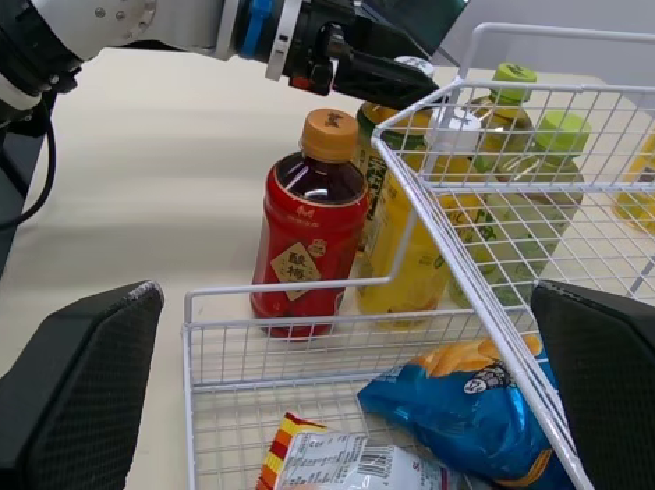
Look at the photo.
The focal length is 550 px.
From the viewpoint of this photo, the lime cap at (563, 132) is 0.322 m away.
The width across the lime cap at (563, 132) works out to 0.030 m.
